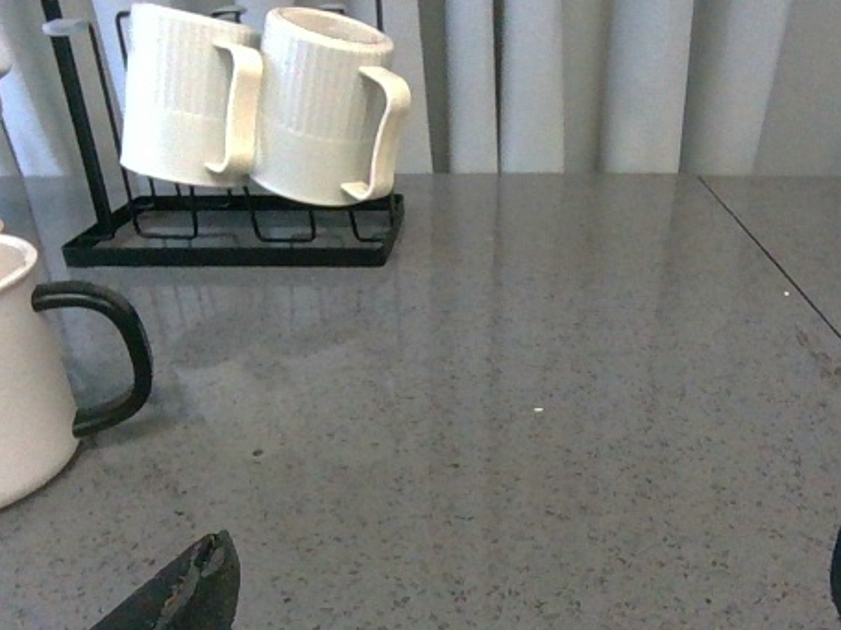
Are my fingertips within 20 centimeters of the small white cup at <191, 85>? no
